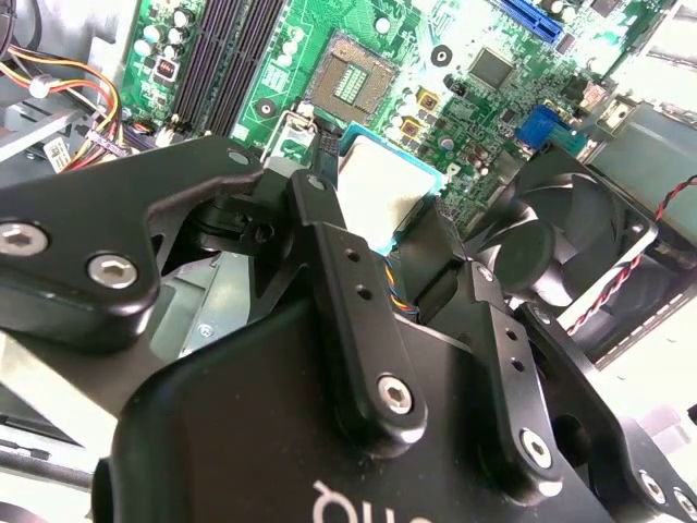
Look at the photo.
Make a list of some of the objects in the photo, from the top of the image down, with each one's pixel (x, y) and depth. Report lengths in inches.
yellow and orange cable: [16, 51], 8.8 in
green motherboard: [452, 83], 9.8 in
black cooling fan: [552, 236], 7.4 in
red and black cable: [624, 275], 5.8 in

